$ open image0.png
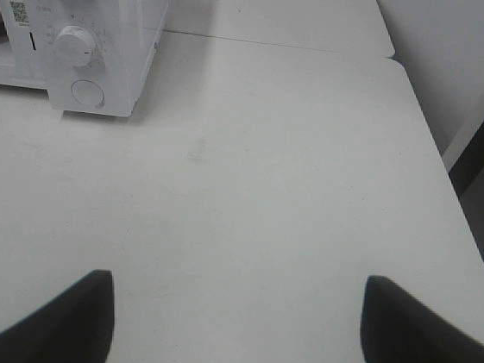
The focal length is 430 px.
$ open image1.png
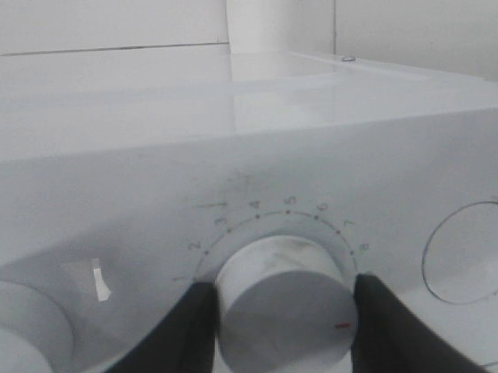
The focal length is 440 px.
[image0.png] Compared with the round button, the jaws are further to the right in the image.
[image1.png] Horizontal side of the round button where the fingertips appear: left
